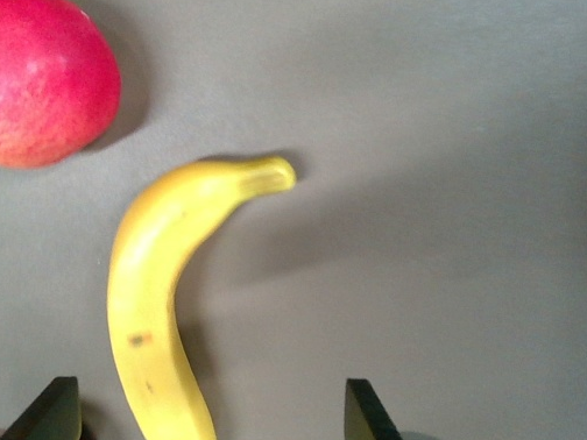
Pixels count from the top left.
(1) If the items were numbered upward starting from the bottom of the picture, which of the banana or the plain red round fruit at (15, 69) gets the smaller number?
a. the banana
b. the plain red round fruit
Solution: a
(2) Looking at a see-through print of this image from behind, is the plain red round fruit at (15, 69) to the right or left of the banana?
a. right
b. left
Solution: a
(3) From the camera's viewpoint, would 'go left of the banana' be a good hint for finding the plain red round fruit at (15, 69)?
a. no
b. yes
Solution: b
